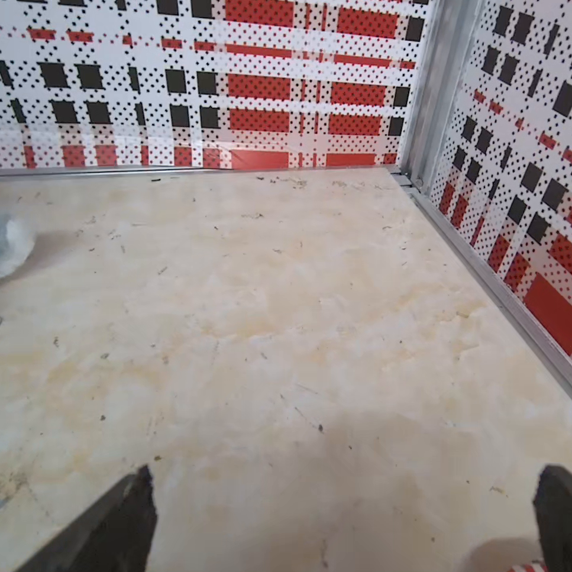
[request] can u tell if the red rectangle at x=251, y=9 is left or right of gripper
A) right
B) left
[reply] B)
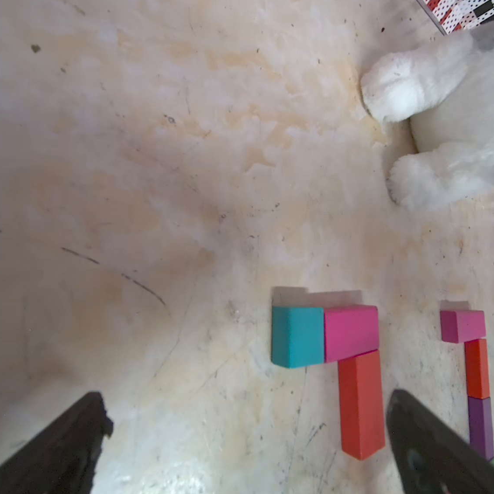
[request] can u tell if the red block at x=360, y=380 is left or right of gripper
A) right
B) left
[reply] A)
